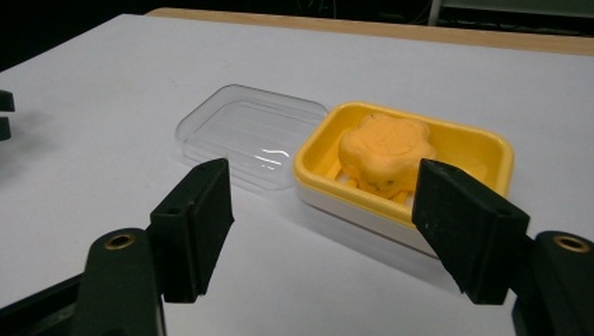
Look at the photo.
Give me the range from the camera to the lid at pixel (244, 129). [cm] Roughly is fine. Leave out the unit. 30
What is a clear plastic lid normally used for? It is used to cover a container and protect what is inside.
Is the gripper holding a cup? No, it isn't.
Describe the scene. Two dark gripper fingers reach over a white tabletop. Between and beyond them is a yellow and white container with an orange, lobed object inside. A clear plastic cover lies flat on the table beside it.
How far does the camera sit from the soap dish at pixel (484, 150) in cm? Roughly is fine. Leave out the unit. 21
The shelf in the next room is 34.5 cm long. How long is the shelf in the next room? The shelf in the next room is 34.5 cm long.
